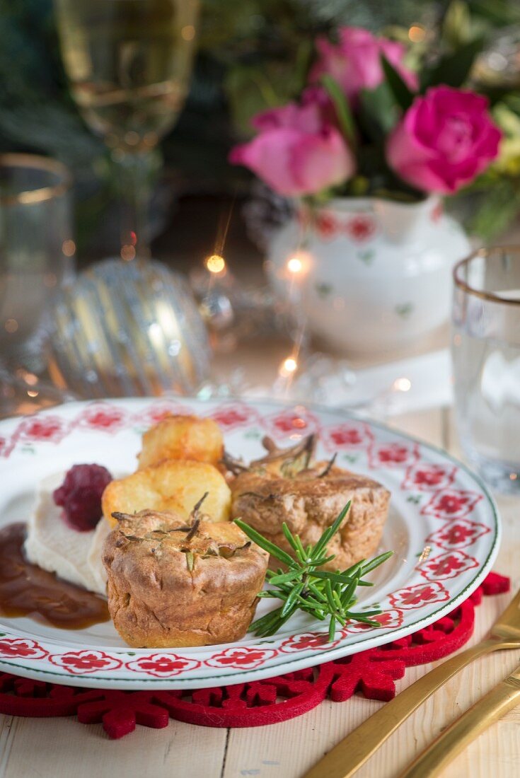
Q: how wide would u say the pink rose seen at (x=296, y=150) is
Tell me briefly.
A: Around 2 inches, I'd say.
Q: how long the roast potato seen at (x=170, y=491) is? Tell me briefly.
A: 2 inches end to end.
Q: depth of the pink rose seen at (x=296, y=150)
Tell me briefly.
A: It's about 35 inches away.
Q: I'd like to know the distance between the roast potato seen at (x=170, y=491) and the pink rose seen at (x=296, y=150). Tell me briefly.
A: It's about 12 inches.
